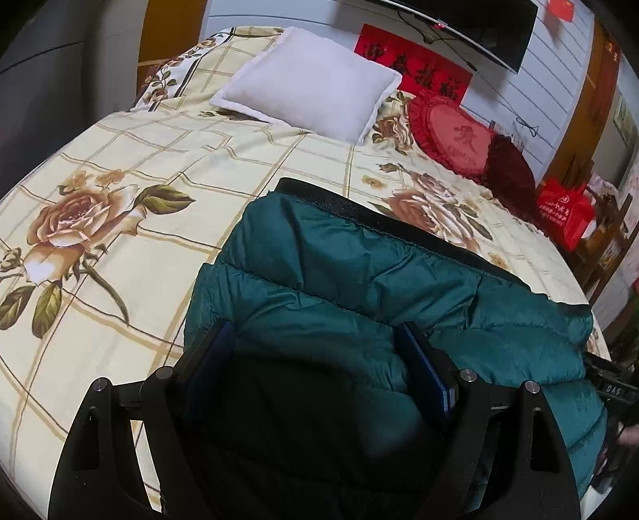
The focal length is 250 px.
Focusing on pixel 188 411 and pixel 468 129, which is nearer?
pixel 188 411

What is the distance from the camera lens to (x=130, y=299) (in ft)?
0.484

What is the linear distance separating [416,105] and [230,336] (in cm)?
99.3

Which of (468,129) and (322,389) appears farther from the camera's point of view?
(468,129)

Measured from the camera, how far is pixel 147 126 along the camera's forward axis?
0.341 metres

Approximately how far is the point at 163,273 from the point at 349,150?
431mm

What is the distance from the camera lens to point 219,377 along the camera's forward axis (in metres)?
0.090

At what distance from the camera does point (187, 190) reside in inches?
9.93

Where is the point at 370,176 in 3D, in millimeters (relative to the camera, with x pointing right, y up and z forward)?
(87, 144, 407)

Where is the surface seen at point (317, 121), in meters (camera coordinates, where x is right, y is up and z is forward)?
(-0.003, 0.321, 0.517)

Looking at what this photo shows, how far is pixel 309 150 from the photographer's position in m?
0.421

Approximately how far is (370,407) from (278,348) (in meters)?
0.048

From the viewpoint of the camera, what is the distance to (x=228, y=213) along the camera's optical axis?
245mm

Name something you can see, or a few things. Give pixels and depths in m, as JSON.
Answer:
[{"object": "teal puffer jacket", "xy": [359, 281], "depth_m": 0.126}, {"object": "bed", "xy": [157, 160], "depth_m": 0.287}]

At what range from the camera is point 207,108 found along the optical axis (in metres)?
0.491

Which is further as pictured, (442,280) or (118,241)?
(118,241)

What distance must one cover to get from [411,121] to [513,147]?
56.0 centimetres

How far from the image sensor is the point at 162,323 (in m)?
0.146
